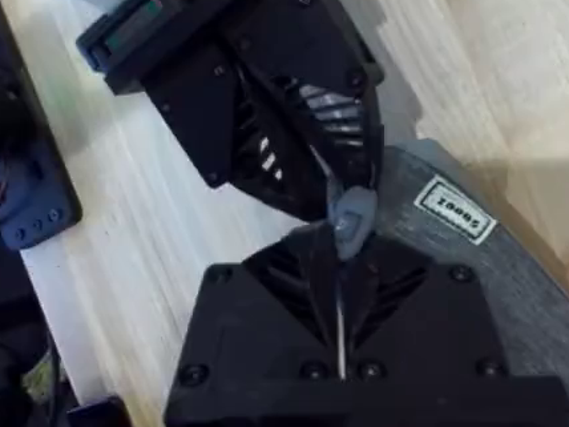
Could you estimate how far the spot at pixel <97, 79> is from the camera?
35.7 centimeters.
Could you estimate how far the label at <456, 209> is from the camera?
22.2 centimeters.
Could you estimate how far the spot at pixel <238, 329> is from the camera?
14.4 centimeters.
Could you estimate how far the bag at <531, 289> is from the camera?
20.7 centimeters.
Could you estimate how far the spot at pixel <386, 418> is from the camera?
10.3 centimeters.
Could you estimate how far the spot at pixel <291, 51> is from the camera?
18.7 centimeters.
